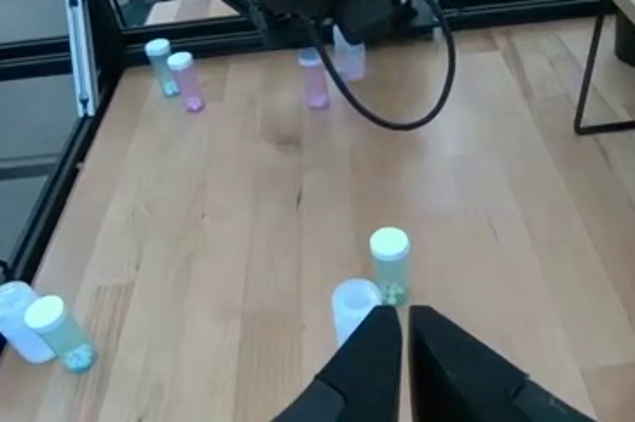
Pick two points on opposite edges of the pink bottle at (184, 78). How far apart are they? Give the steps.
Actual span ~ 6.6 cm
Opposite edges: (177, 52), (194, 109)
Span in the image = sqrt((194 - 177)**2 + (109 - 52)**2) = 59 px
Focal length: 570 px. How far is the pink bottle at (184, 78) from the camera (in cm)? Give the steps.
Distance from the camera = focal length * actual span / span in the image = 570 * 6.6 / 59 = 63.8 cm
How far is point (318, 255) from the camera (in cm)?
47.6
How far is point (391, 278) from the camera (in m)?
0.407
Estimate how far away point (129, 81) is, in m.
0.715
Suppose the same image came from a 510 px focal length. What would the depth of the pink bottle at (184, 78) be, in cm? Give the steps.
Distance from the camera = focal length * actual span / span in the image = 510 * 6.6 / 59 = 57.1 cm
